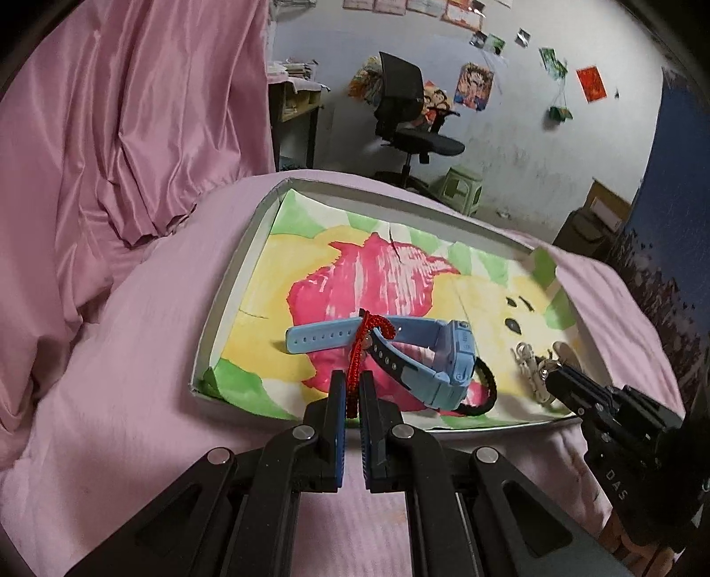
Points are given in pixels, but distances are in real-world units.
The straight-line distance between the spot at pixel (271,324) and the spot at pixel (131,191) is 521 mm.
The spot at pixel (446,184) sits 1722 mm from the camera.
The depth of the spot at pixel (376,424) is 83 mm.
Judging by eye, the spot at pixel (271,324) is 175 mm from the camera.
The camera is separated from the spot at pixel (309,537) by 94 mm.
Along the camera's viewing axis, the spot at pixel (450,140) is 1374 mm out.
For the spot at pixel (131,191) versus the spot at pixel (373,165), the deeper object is the spot at pixel (373,165).
